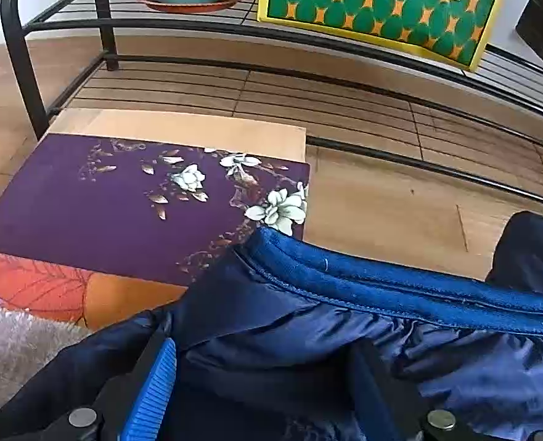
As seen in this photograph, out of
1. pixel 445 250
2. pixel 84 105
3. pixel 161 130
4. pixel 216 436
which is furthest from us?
pixel 84 105

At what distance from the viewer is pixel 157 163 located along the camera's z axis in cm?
38.8

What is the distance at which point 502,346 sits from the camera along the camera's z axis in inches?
4.14

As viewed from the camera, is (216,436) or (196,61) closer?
(216,436)

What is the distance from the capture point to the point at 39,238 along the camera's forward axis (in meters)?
0.310

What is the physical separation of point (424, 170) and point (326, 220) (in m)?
0.256

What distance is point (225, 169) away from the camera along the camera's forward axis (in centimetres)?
39.4

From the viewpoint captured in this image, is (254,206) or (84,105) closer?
(254,206)

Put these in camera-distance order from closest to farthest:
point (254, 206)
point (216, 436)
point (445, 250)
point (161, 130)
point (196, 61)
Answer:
1. point (216, 436)
2. point (254, 206)
3. point (161, 130)
4. point (445, 250)
5. point (196, 61)

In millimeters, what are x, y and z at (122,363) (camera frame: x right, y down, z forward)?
(-46, 44, 105)

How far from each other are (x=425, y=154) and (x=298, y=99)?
0.904 feet

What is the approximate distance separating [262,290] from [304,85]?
0.759 m

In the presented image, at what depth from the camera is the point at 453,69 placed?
1.657 feet

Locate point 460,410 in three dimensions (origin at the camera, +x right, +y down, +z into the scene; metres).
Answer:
(0.061, 0.059, 0.099)

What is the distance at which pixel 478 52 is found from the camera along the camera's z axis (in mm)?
460

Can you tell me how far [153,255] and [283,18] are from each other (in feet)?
1.239

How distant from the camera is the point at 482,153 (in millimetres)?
739

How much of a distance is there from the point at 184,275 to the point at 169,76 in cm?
60.7

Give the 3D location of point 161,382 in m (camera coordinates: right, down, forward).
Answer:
(-0.030, 0.044, 0.094)

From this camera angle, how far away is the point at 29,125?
27.93 inches

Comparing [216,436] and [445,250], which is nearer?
[216,436]

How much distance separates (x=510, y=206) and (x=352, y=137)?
1.176ft

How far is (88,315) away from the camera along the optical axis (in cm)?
14.2
